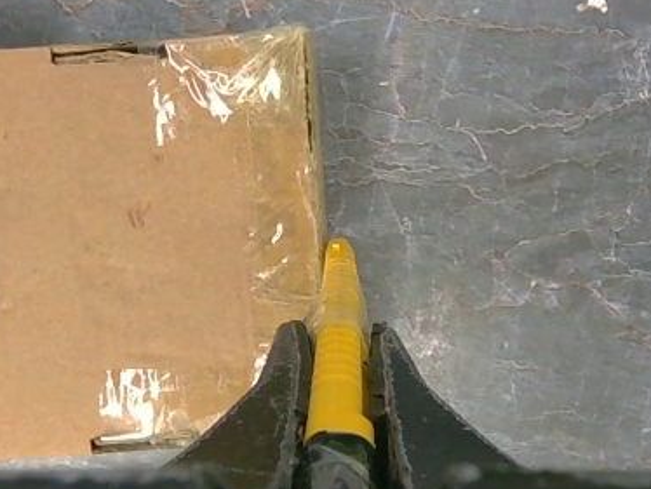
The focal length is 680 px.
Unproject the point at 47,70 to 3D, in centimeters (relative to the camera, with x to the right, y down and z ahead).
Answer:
(-7.2, -4.5, 18.0)

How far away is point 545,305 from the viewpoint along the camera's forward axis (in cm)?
24.7

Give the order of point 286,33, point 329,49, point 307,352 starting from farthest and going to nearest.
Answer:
point 329,49 → point 286,33 → point 307,352

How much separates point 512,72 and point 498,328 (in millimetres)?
92

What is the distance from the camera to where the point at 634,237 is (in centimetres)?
24.5

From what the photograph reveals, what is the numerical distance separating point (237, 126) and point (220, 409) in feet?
0.250

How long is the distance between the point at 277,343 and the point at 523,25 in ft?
0.533

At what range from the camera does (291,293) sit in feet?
0.602

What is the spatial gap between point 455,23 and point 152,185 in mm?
124

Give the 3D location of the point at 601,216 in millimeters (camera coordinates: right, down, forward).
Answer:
(101, -10, 244)

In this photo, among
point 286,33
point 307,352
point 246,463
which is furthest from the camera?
point 286,33

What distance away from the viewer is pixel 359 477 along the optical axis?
0.270 ft

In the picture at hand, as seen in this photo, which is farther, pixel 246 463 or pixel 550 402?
pixel 550 402

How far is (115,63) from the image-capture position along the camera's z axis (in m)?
0.180

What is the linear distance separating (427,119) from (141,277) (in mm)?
115

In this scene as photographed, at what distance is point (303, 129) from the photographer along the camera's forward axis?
0.589ft

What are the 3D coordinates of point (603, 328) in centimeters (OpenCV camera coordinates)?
(10.3, 3.1, 24.7)

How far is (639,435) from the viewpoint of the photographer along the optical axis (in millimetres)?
251

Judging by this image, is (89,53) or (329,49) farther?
(329,49)

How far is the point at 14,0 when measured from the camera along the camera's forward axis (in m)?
0.238

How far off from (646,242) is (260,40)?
6.27 inches

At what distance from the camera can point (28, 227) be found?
183mm
